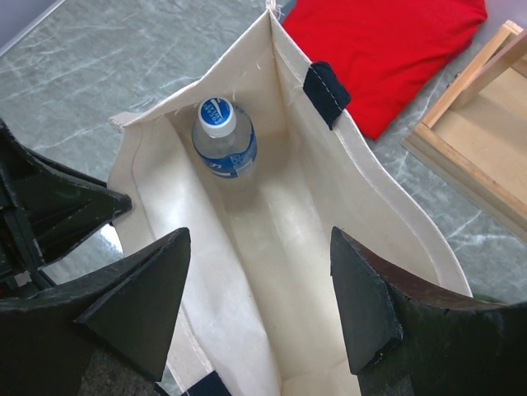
Operator: Is the plastic bottle sitting left or right of the fingertips?
Robot: left
Operator: After a 7 in push forward along its pointing axis, is the end effector still shy of the red cloth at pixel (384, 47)? Return a boolean.
Robot: true
Operator: How much approach distance remains between the fingertips and the plastic bottle? I need it in inches.
Robot: 5.7
